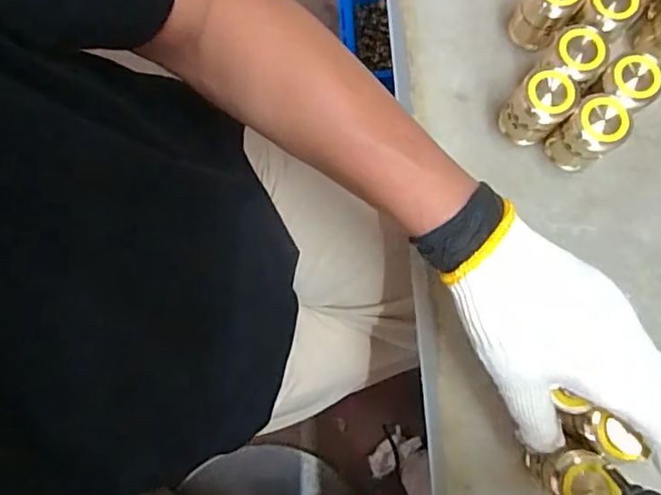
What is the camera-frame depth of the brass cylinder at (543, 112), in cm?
39.2
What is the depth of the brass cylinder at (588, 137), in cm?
38.5
